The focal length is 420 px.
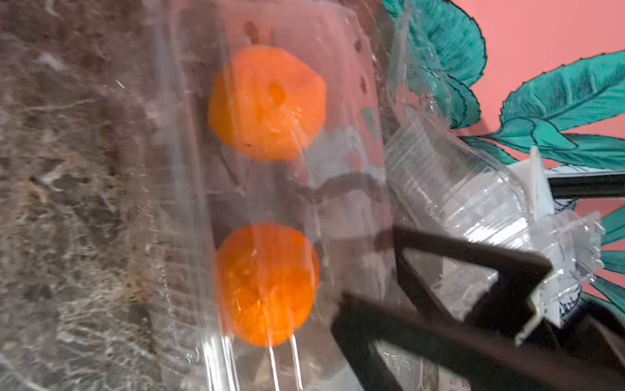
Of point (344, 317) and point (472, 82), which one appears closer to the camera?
point (344, 317)

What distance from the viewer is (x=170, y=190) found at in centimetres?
19.4

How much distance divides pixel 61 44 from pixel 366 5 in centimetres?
31.9

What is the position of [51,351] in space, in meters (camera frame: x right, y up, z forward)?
(-0.096, -0.054, 0.141)

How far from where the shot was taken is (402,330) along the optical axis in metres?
0.131

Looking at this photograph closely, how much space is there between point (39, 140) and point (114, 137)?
1.26 inches

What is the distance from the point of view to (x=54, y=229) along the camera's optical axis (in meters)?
0.144

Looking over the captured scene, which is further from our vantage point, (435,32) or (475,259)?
(435,32)

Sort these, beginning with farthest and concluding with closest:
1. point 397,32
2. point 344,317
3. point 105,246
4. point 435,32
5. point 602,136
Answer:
point 602,136 → point 435,32 → point 397,32 → point 105,246 → point 344,317

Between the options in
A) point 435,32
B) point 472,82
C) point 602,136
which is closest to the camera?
point 435,32

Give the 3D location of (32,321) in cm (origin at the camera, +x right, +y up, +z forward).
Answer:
(-10.0, -4.2, 13.6)

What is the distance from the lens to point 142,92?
18.1 cm

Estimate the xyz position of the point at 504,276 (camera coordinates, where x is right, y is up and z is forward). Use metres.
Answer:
(0.086, -0.035, 0.215)

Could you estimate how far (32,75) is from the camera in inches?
5.42

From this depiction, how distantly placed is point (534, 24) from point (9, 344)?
57.5 centimetres

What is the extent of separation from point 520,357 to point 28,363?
154 mm

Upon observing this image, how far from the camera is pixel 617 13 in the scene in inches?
19.83

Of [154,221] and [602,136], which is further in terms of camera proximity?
[602,136]

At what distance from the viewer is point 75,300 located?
0.150 metres

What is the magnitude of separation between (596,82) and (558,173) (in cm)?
25.4

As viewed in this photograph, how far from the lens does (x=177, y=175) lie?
197mm

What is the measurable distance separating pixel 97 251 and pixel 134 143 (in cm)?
4.7

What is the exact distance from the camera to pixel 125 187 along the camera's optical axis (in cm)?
17.1
